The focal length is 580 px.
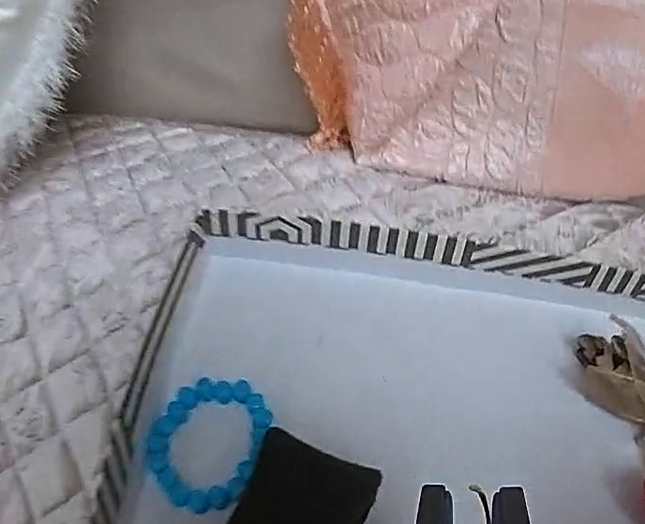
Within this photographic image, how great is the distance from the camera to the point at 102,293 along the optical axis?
0.324 meters

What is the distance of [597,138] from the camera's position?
0.346m

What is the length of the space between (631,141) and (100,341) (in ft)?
1.129

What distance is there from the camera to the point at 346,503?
0.684ft

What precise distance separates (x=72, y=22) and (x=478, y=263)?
11.69 inches

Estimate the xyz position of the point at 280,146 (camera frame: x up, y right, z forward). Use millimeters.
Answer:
(87, -34, 434)

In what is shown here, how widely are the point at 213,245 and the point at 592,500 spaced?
0.240 meters

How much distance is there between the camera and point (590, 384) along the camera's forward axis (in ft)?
0.876

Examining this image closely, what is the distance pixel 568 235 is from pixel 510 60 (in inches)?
4.91

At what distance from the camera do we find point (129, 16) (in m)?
0.417

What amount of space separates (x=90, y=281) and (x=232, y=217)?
99 mm

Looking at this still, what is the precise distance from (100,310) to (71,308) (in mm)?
20

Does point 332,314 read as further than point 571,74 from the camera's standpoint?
No

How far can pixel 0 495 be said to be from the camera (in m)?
0.239

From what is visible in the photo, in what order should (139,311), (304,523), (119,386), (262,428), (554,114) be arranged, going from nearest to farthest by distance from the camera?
(304,523), (262,428), (119,386), (139,311), (554,114)

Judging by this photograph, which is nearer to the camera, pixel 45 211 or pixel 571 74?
pixel 571 74

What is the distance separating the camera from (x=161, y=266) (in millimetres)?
337

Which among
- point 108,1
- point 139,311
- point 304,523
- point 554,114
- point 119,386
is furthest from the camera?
point 108,1

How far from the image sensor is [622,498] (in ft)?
0.756

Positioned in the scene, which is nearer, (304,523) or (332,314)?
(304,523)

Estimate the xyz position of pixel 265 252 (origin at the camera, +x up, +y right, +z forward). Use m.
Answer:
(0.006, -0.032, 0.323)

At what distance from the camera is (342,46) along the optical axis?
0.367 m

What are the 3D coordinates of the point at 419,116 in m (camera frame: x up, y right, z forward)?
(0.102, 0.063, 0.390)
